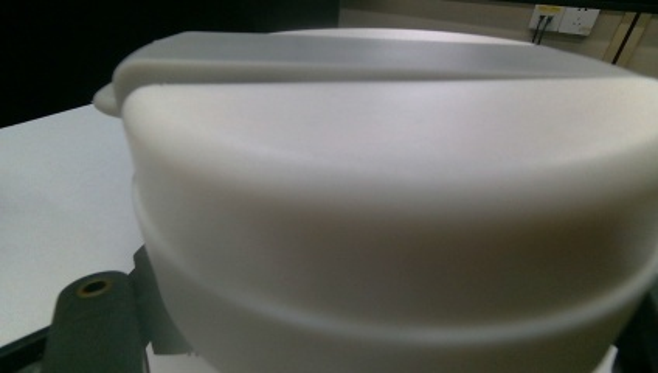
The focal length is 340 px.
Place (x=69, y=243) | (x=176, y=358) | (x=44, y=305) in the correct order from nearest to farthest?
1. (x=176, y=358)
2. (x=44, y=305)
3. (x=69, y=243)

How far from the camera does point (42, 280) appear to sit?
18.4 centimetres

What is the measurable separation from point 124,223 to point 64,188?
74 mm

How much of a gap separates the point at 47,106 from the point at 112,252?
0.70 metres

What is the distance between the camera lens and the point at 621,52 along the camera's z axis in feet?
3.33

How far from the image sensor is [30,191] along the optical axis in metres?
0.25

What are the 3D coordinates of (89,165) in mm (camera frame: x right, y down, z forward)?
(-200, -17, 280)

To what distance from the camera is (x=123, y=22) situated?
2.458 ft

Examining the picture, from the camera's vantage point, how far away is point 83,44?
27.90 inches

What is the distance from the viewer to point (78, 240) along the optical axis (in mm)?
209

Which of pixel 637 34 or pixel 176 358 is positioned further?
pixel 637 34

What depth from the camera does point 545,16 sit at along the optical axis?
106.3cm

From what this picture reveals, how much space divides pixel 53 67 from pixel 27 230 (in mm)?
654

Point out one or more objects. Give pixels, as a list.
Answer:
- lid (388, 187)

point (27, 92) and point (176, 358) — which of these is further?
point (27, 92)

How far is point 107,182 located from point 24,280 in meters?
0.09

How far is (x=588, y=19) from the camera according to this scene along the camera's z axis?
1016mm

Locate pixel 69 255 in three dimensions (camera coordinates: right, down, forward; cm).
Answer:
(-15.4, 4.1, 19.9)
